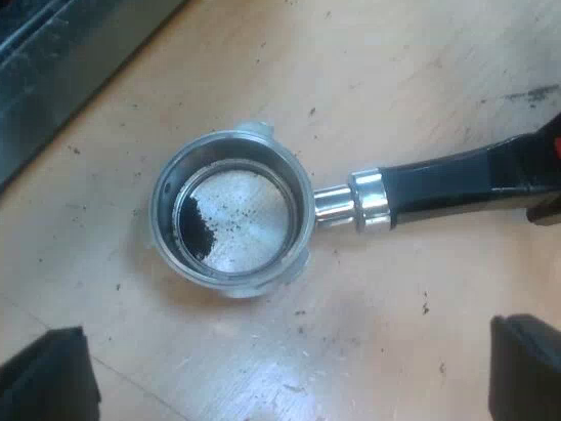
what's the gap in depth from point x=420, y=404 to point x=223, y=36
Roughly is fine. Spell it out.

forty-nine millimetres

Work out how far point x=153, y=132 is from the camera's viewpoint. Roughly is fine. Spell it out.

two hundred seventy-nine millimetres

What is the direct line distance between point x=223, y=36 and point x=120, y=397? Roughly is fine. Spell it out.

one hundred seventy-four millimetres

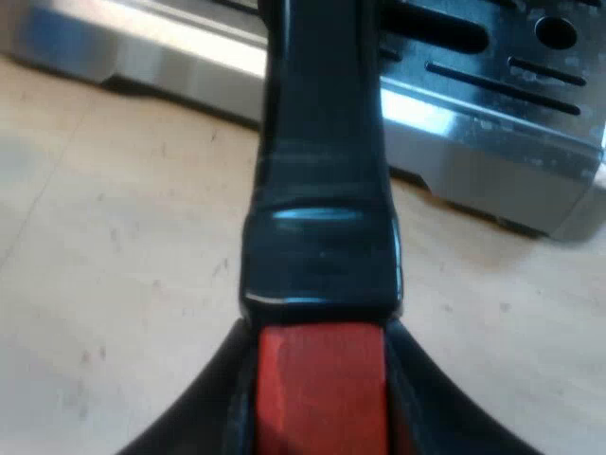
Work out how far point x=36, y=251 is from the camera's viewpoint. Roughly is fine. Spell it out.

two hundred seventy-one millimetres

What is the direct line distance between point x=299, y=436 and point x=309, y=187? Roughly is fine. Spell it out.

forty millimetres

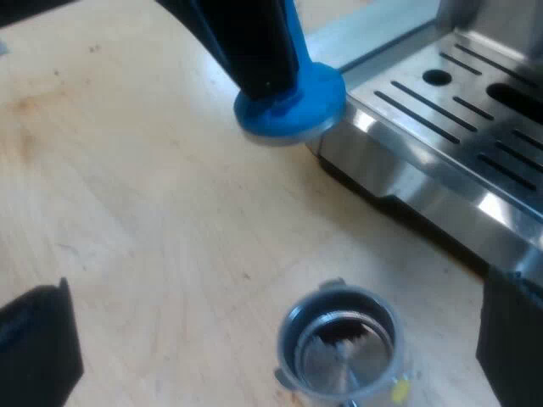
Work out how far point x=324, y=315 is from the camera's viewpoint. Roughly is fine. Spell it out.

two hundred sixty-five millimetres

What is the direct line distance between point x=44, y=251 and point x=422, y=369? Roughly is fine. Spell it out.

two hundred forty millimetres

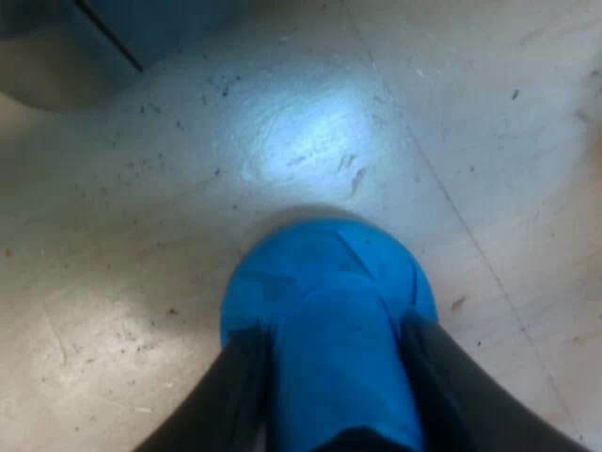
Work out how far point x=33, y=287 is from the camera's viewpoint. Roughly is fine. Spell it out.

one hundred twenty-nine millimetres

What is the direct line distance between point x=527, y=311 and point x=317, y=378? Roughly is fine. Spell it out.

ninety-three millimetres

